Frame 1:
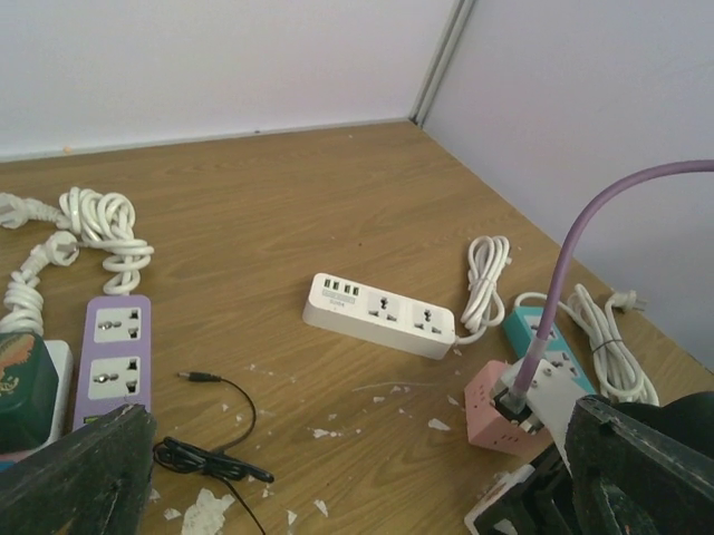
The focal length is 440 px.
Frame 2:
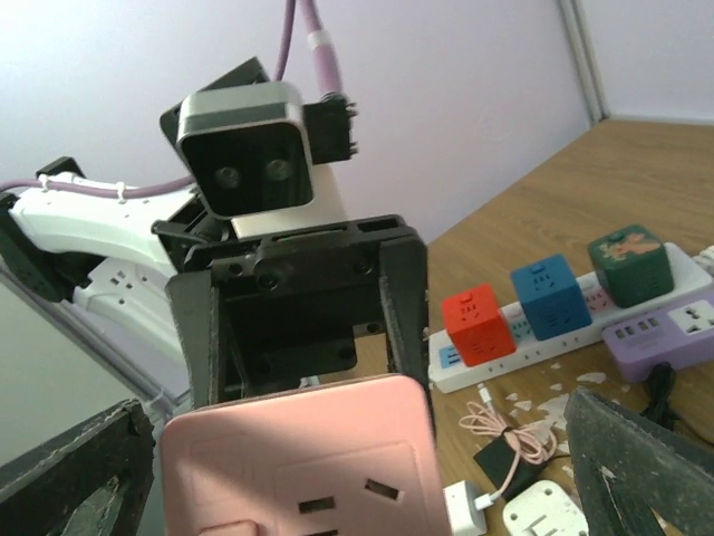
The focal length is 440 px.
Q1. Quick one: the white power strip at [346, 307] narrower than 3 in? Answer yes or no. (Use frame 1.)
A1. Yes.

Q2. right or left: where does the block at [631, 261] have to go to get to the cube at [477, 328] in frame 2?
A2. Left.

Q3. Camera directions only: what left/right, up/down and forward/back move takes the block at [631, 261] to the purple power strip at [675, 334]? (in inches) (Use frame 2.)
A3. 1.2 in right, 2.6 in down, 0.7 in back.

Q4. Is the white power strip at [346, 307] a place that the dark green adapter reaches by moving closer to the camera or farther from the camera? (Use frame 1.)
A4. Farther.

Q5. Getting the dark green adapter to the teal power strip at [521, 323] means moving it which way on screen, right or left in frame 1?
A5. Right.

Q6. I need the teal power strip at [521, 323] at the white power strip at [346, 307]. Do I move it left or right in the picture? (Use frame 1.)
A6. Left.

